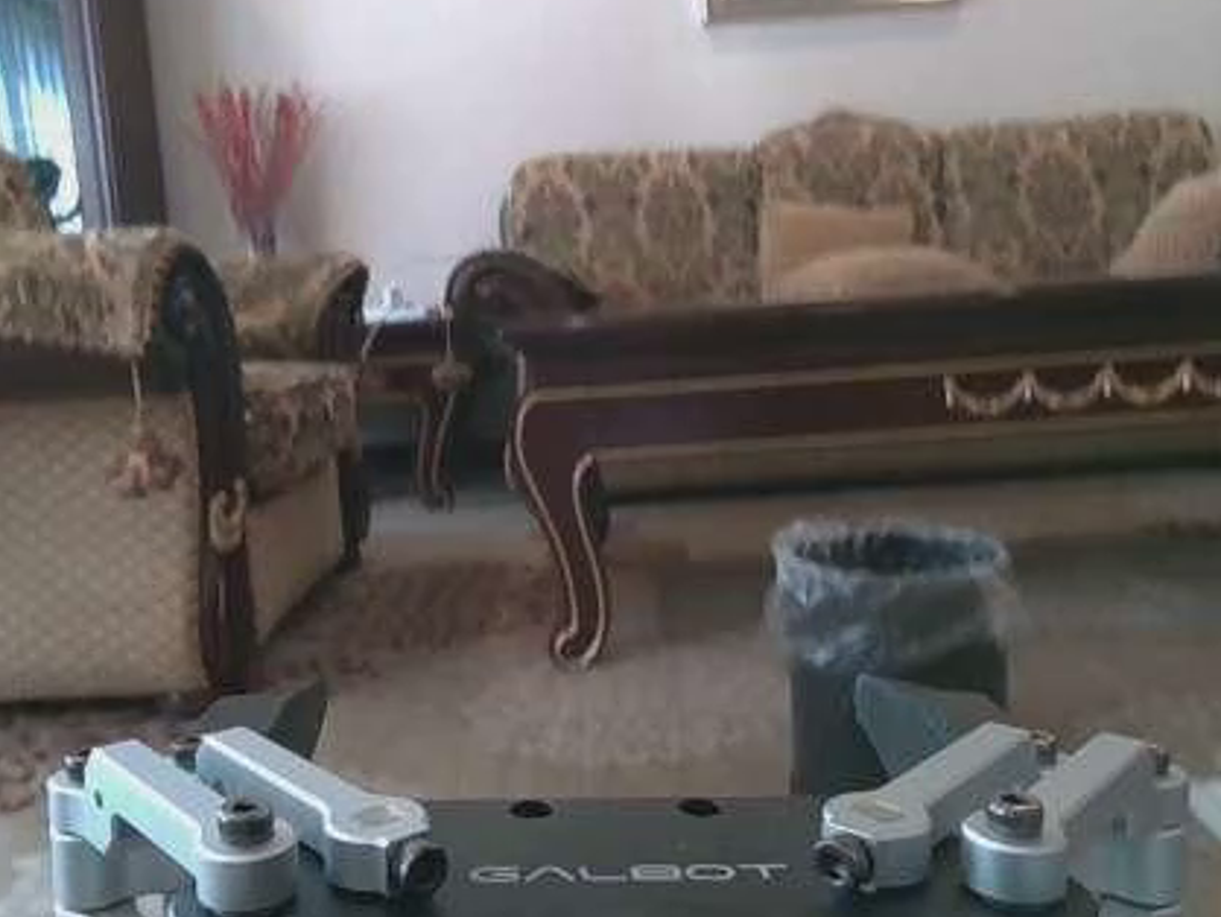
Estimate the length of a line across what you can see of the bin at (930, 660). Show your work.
Real size ≈ 20.9 cm
Endpoints: (787, 660), (1009, 660)
Size in the image = 1009 − 787 = 222 px
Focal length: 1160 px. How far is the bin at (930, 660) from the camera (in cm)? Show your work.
Distance from the camera = focal length × real size ÷ size in the image = 1160 × 20.9 ÷ 222 = 109.2 cm
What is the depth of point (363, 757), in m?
1.43
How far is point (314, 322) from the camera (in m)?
2.25
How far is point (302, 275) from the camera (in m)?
2.34
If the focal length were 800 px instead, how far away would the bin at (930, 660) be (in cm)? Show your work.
Distance from the camera = focal length × real size ÷ size in the image = 800 × 20.9 ÷ 222 = 75.3 cm
